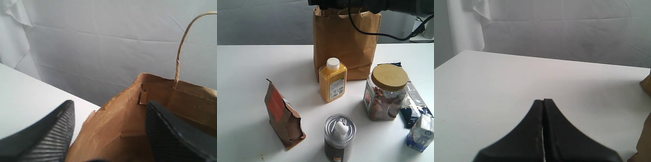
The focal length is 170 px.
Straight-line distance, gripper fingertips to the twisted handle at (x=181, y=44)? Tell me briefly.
Around 16.3 centimetres to the twisted handle at (x=181, y=44).

